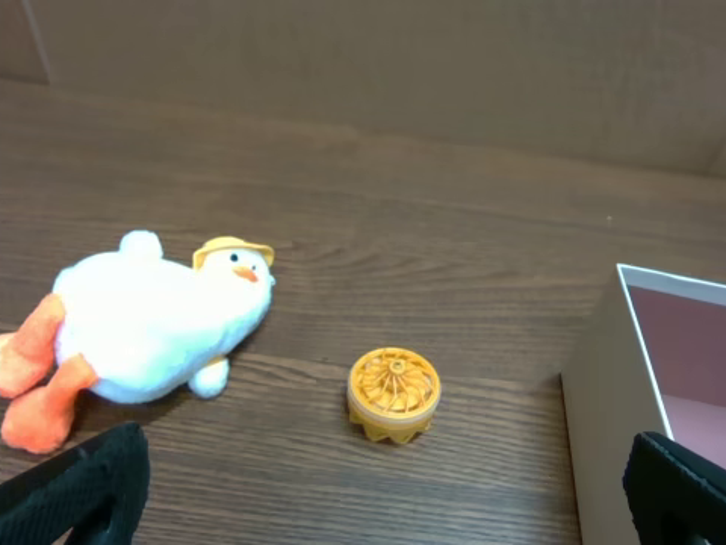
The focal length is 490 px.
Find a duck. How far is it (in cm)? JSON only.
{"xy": [141, 320], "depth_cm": 23.6}
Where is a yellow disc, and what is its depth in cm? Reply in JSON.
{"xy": [394, 379], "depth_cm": 27.5}
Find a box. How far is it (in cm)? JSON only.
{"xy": [696, 347], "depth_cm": 29.0}
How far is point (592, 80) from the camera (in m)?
0.544
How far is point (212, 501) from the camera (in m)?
0.233
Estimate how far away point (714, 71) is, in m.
0.530
